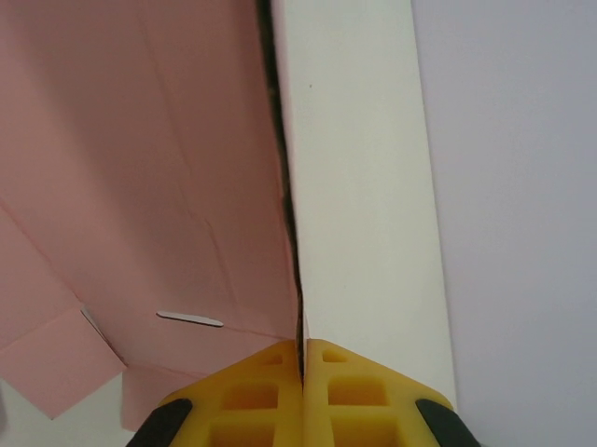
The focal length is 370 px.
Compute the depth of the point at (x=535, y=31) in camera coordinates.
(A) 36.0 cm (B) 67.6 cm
(A) 36.0 cm
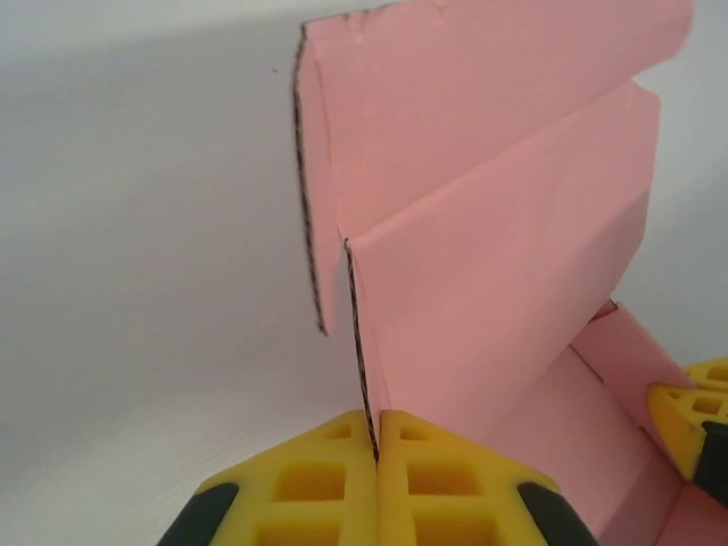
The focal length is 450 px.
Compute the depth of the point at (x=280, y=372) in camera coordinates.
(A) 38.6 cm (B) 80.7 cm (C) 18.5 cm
(C) 18.5 cm
